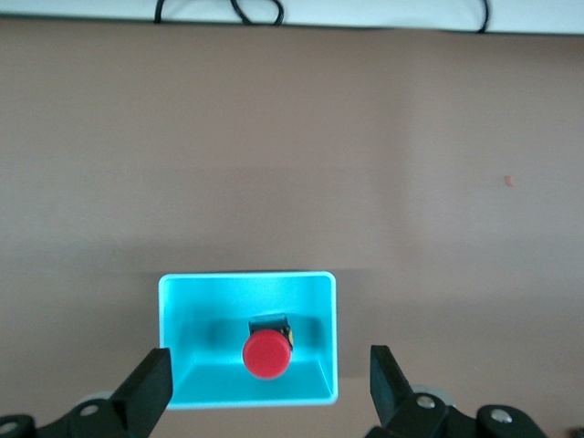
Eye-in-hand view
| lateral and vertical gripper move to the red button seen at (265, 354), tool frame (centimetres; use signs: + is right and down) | (-1.3, 5.1) |
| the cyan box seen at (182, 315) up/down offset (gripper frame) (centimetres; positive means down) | 3.9 |
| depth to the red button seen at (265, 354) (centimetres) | 27.7 |
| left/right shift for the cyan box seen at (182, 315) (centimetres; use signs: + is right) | -9.6 |
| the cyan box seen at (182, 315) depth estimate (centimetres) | 33.3 |
